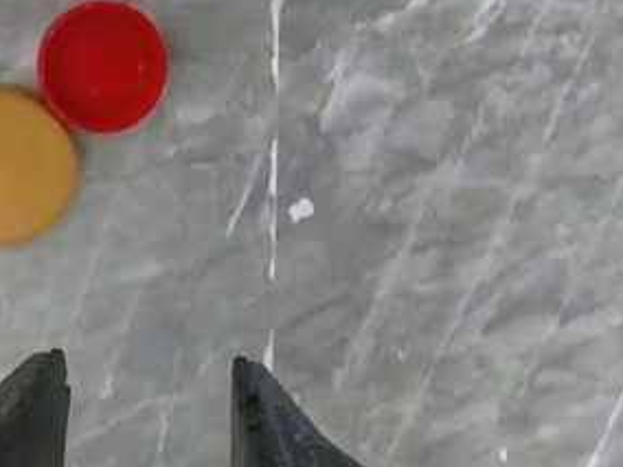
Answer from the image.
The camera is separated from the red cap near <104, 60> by 0.24 m.
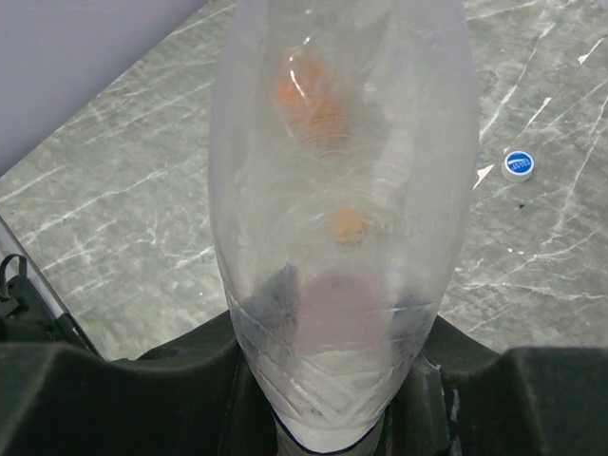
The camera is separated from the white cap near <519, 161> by 0.43 m.
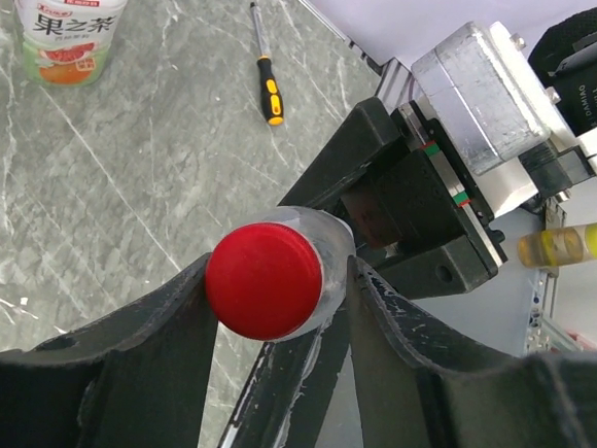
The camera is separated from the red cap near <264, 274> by 0.12 m.
